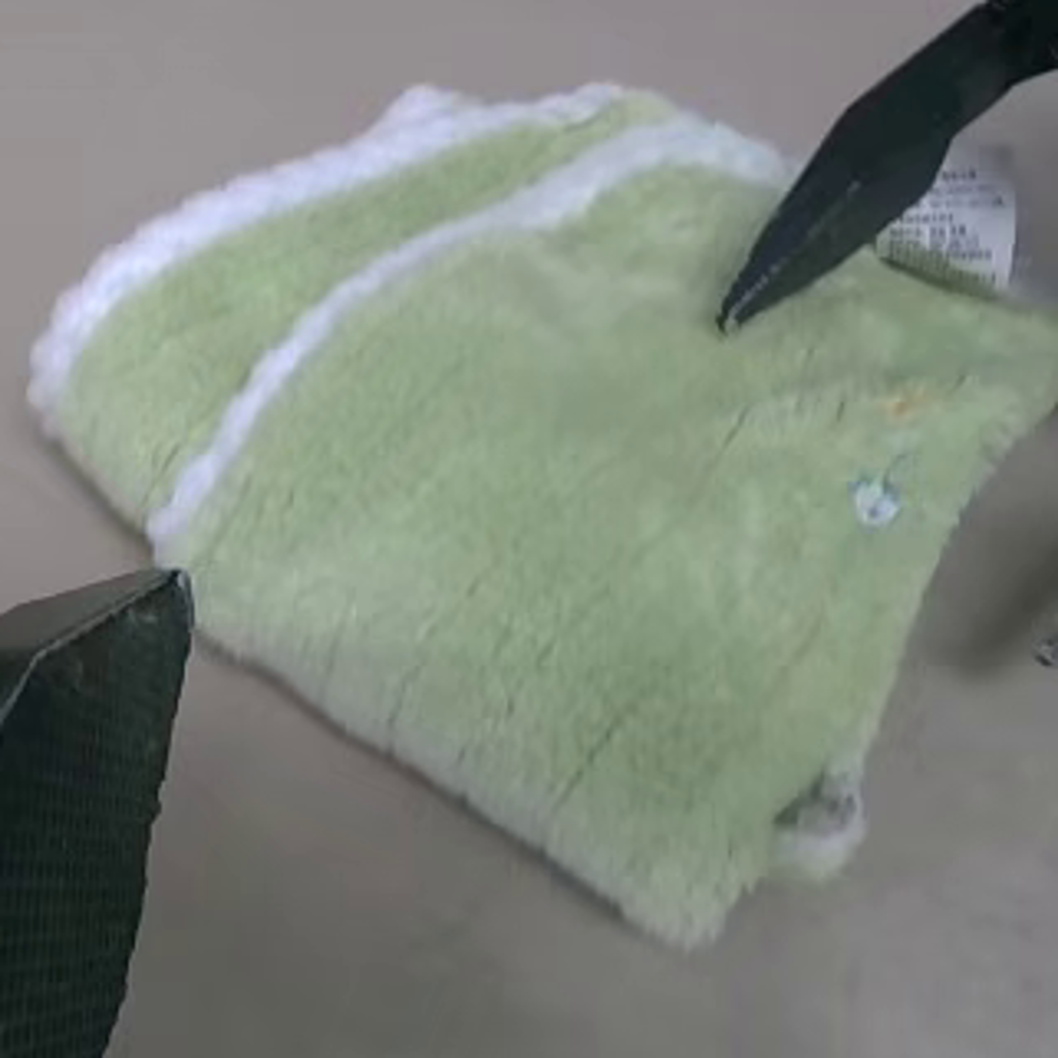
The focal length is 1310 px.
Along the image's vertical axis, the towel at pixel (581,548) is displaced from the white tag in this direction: down.
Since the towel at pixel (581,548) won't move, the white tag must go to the left in the image to meet it.
